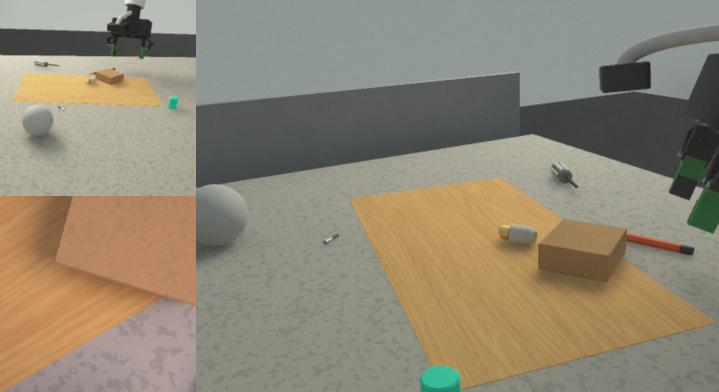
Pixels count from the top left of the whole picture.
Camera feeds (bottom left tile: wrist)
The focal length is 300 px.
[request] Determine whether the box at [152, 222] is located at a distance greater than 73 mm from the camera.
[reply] yep
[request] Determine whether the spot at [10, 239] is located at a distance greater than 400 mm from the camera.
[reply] nope
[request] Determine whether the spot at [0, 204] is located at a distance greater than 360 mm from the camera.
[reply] nope
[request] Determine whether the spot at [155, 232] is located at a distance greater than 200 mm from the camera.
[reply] nope
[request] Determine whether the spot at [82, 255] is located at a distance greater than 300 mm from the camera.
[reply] nope
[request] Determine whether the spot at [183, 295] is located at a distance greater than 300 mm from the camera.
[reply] nope
